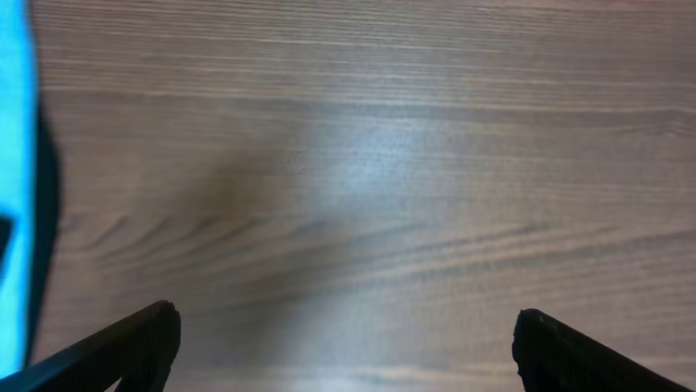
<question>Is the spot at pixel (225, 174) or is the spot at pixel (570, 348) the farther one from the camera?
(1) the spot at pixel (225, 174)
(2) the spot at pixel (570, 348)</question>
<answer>1</answer>
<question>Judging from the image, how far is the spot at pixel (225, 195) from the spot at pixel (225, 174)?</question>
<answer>0.6 in</answer>
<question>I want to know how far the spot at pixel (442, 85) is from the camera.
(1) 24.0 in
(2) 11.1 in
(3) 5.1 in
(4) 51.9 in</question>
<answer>2</answer>
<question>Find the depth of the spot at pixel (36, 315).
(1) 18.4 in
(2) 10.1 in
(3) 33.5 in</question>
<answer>2</answer>
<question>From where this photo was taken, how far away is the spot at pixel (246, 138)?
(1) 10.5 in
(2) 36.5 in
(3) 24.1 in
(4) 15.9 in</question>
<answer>1</answer>
